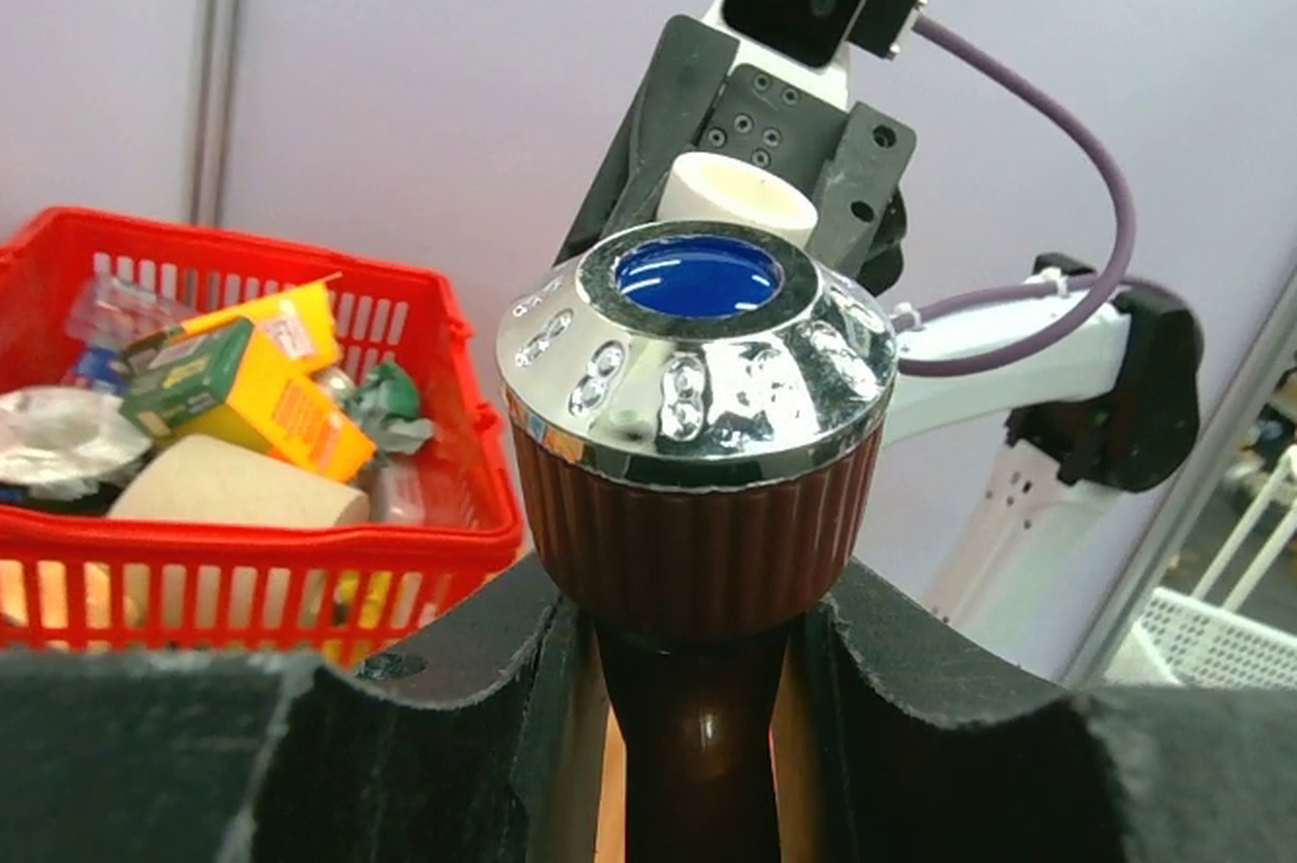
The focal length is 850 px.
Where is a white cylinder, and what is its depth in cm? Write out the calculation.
Pixel: (717, 190)
Edge pixels: (666, 183), (814, 210)
Size in pixels = √((814 - 666)² + (210 - 183)²) = 150 px
Actual size ≈ 3.4 cm
Depth = focal length · actual size / size in pixels = 850 · 3.4 / 150 = 19.3 cm
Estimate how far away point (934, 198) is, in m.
0.768
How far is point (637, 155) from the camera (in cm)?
22.1
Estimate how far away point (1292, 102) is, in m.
0.706
